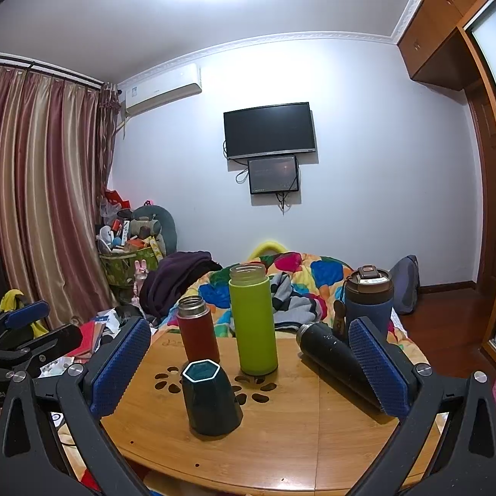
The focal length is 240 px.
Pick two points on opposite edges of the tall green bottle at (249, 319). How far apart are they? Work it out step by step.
Real span ≈ 6.0 cm
Edge pixels: (234, 321), (273, 317)
Apparent span = √((273 - 234)² + (321 - 317)²) = 39 px
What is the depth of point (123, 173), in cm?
221.9
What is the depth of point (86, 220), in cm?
179.0
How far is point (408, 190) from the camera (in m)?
1.655
